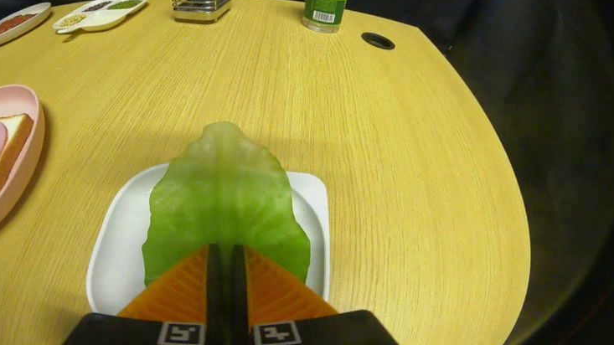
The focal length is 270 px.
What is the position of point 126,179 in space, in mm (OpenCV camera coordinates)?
(-128, 9, 167)

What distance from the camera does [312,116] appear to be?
24.3 centimetres

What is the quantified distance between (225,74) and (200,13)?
0.550 ft

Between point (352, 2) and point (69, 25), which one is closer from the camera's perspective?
point (69, 25)

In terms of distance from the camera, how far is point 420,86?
31.6 centimetres

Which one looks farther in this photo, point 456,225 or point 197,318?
point 456,225

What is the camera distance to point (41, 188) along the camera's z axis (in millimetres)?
138

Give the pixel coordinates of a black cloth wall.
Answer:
(534, 22)

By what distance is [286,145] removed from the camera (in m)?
0.216

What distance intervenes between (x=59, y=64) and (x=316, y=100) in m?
0.354

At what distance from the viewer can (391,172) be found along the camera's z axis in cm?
21.9

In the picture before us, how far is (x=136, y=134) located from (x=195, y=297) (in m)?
0.170

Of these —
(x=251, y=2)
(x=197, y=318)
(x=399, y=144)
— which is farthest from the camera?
(x=251, y=2)

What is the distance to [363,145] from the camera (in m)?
0.233

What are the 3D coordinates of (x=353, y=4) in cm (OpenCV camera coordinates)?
(14.9, -45.7, 55.5)

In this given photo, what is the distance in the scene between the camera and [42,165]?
0.149m

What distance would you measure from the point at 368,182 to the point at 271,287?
0.128 metres

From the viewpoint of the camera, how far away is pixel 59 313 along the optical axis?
94 millimetres
